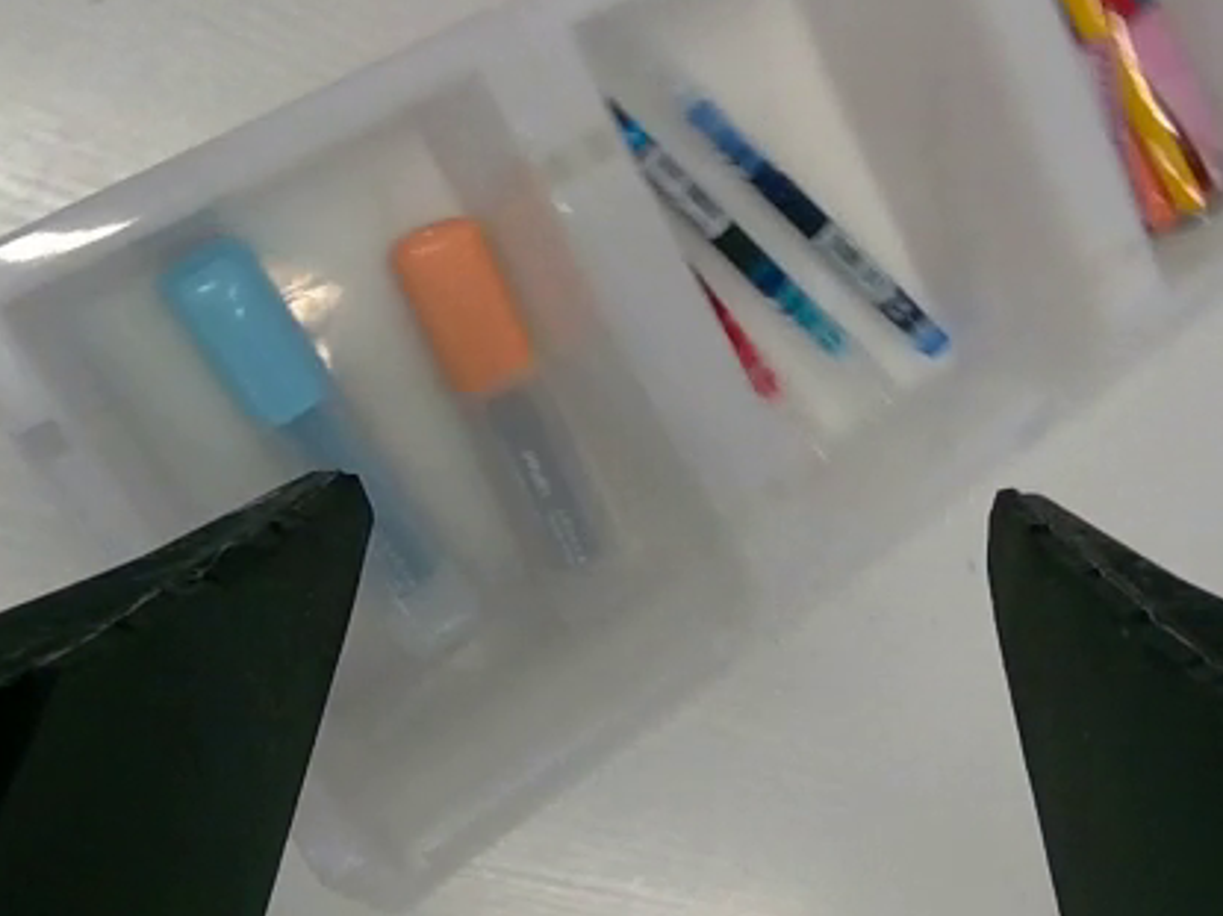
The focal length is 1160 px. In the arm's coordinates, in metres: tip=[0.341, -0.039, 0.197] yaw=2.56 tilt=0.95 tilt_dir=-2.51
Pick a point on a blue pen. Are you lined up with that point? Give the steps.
Blue pen: at (228, 307)
Spot straight below the gripper: (405, 432)
Error right in the image ≈ -0.046 m
Error up in the image ≈ 0.031 m
Image right, in the arm's axes = (cos(yaw), sin(yaw)) = (cos(2.56), sin(2.56)) = (-0.836, 0.549)
Image up, in the arm's axes = (-sin(yaw), cos(yaw)) = (-0.549, -0.836)
Move = error right × image right + error up × image up = -0.046 × (-0.836, 0.549) + 0.031 × (-0.549, -0.836) = (0.021, -0.051) m
New position = tip + move = (0.341, -0.039) + (0.021, -0.051) = (0.362, -0.090) m
Length of the move = √(0.021² + (-0.051)²) = 0.055 m
Lined up (within 0.02 m)? 0.055 ≥ 0.02, so no
